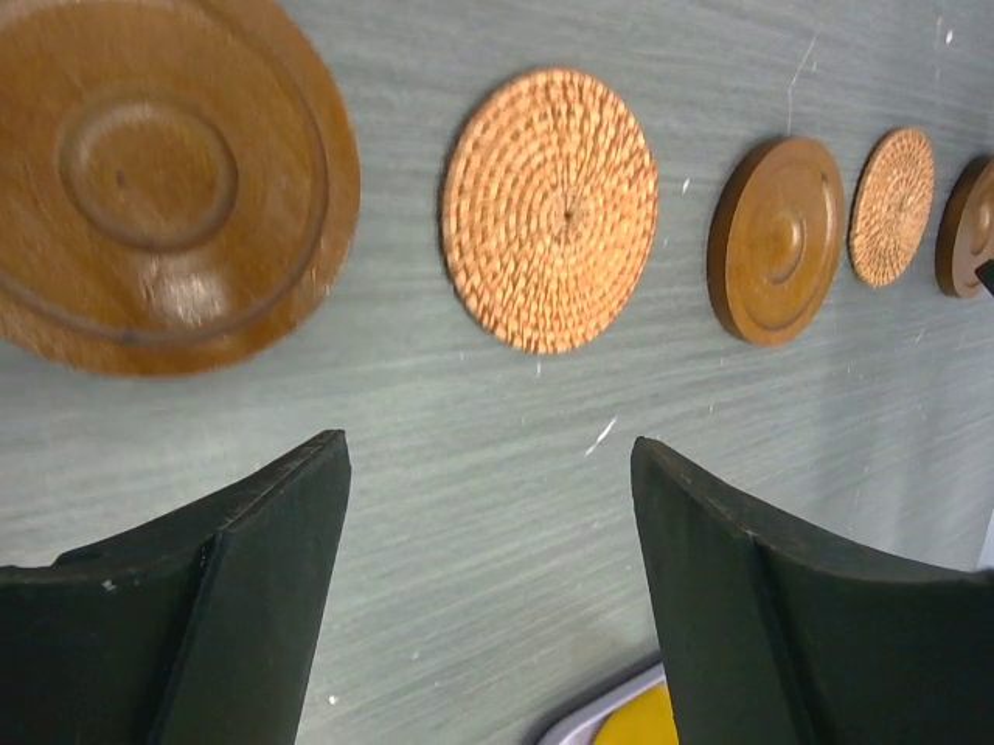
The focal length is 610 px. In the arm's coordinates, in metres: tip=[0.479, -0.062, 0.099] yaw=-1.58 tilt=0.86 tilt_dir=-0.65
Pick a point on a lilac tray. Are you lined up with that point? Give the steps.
Lilac tray: at (587, 717)
Going straight down, the gripper lands at: (362, 381)
Error right in the picture ≈ 0.115 m
Error up in the picture ≈ -0.197 m
Picture right, in the arm's axes = (cos(yaw), sin(yaw)) = (cos(-1.58), sin(-1.58)) = (-0.009, -1.000)
Picture up, in the arm's axes = (-sin(yaw), cos(yaw)) = (1.000, -0.009)
Move = error right × picture right + error up × picture up = 0.115 × (-0.009, -1.000) + (-0.197) × (1.000, -0.009) = (-0.198, -0.113) m
New position = tip + move = (0.479, -0.062) + (-0.198, -0.113) = (0.281, -0.175) m
Length of the move = √((-0.198)² + (-0.113)²) = 0.228 m
Lined up (within 0.02 m)? 0.228 ≥ 0.02, so no
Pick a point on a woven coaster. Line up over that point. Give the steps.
Woven coaster: at (550, 202)
Going straight down, the gripper lands at: (362, 381)
Error right in the picture ≈ 0.073 m
Error up in the picture ≈ 0.063 m
Picture right, in the arm's axes = (cos(yaw), sin(yaw)) = (cos(-1.58), sin(-1.58)) = (-0.009, -1.000)
Picture up, in the arm's axes = (-sin(yaw), cos(yaw)) = (1.000, -0.009)
Move = error right × picture right + error up × picture up = 0.073 × (-0.009, -1.000) + 0.063 × (1.000, -0.009) = (0.062, -0.074) m
New position = tip + move = (0.479, -0.062) + (0.062, -0.074) = (0.541, -0.136) m
Length of the move = √(0.062² + (-0.074)²) = 0.097 m
Lined up to begin with (within 0.02 m)? 0.097 ≥ 0.02, so no
